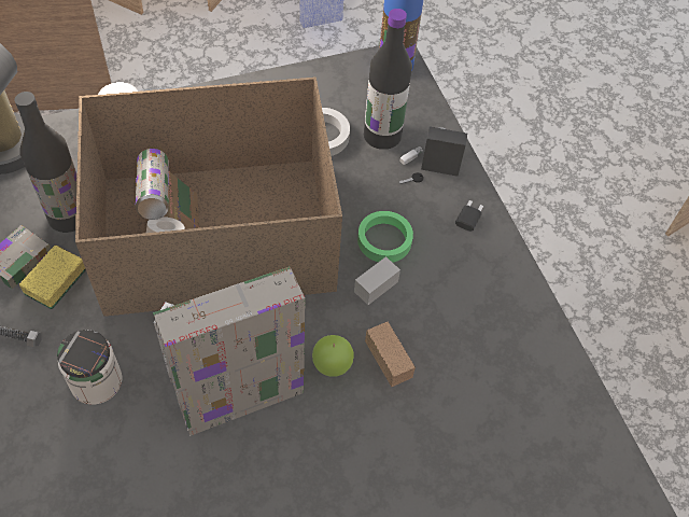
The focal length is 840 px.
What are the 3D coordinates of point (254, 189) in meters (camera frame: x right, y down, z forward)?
(-0.169, -0.131, 1.583)

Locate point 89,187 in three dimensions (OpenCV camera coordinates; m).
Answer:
(-0.422, -0.117, 1.386)

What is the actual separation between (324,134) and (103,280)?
42.6cm

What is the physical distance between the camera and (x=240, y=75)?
1.750 m

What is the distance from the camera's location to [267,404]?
4.384ft

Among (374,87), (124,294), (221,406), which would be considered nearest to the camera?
(221,406)

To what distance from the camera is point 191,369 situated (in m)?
1.139

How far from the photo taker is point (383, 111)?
5.145ft

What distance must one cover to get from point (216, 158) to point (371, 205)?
30.4 cm

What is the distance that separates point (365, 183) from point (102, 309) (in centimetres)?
54.0

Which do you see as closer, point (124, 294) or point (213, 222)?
point (124, 294)

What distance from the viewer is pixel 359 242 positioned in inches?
59.78

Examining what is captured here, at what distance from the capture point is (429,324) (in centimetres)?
144.2

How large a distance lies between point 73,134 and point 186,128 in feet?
0.944

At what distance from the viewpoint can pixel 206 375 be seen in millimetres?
1170

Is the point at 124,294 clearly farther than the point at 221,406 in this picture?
Yes

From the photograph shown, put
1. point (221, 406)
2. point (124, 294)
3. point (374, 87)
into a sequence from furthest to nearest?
point (374, 87) > point (124, 294) > point (221, 406)

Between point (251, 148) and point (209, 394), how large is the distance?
53.2 cm

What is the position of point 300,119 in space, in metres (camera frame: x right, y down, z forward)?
(-0.079, -0.252, 1.524)

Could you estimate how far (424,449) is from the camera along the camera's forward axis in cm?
131.7

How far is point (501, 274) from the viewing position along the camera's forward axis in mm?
1506

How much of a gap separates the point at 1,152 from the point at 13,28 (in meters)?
1.244
